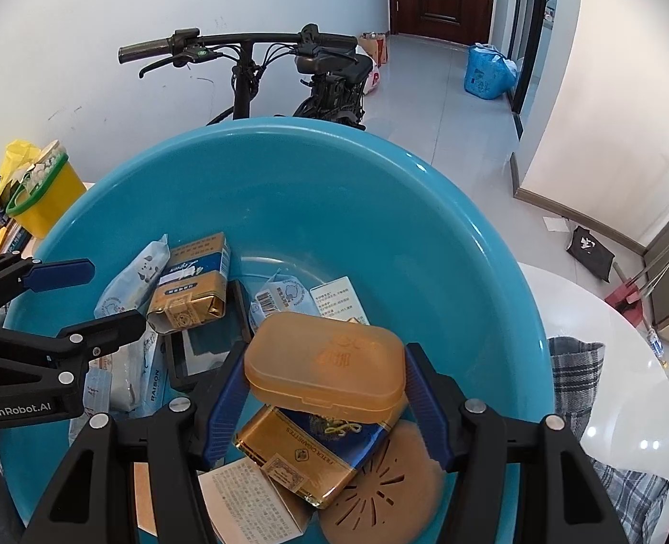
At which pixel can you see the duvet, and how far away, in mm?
not in view
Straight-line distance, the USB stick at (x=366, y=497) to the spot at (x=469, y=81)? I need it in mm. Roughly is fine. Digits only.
USB stick not found
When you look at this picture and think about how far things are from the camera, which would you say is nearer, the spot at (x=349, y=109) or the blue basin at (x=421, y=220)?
blue basin at (x=421, y=220)
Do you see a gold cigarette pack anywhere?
yes
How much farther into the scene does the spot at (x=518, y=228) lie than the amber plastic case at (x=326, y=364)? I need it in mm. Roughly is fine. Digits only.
1023
